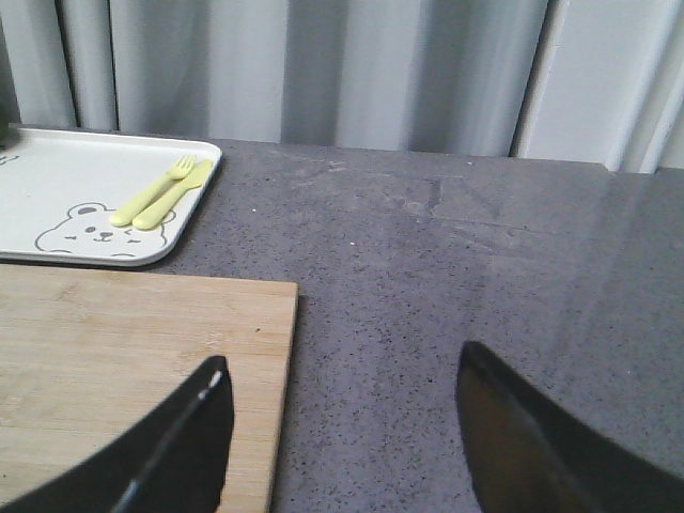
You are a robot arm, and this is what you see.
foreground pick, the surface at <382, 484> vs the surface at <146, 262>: The surface at <382, 484>
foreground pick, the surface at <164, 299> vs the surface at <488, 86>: The surface at <164, 299>
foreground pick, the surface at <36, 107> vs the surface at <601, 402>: The surface at <601, 402>
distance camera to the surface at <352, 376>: 37 cm
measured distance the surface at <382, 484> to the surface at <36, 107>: 67 cm
